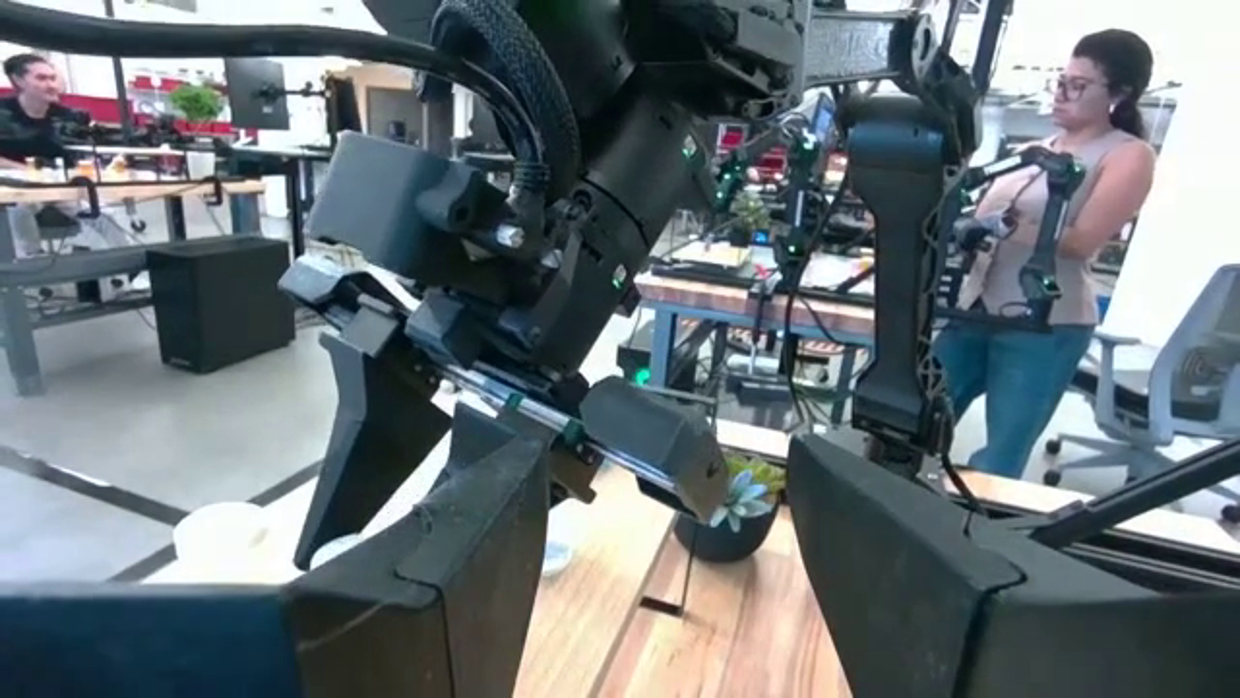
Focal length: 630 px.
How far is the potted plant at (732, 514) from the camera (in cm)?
55.0
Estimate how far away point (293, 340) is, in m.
3.487
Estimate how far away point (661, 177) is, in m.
0.222
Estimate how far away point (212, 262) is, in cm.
289.5
